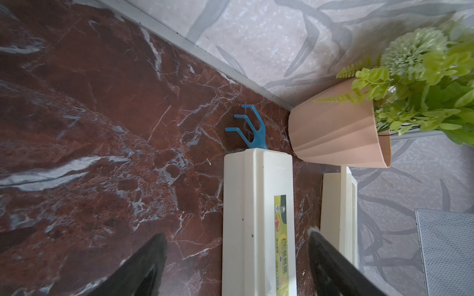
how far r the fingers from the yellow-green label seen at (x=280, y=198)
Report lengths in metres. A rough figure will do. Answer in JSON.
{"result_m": 0.16}
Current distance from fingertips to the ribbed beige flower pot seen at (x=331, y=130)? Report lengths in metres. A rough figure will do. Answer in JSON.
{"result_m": 0.33}
